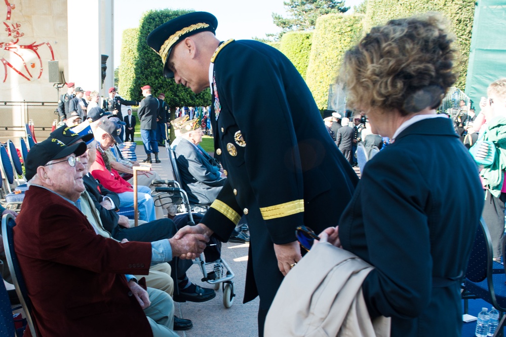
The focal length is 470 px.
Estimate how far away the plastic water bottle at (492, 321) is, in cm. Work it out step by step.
Endpoints: (493, 306), (491, 336)
True span ≈ 23.3 cm
Apparent span = sqrt((493 - 491)^2 + (336 - 306)^2) = 30 px
Distance from the camera = focal length * true span / apparent span = 470 * 23.3 / 30 = 365.0 cm
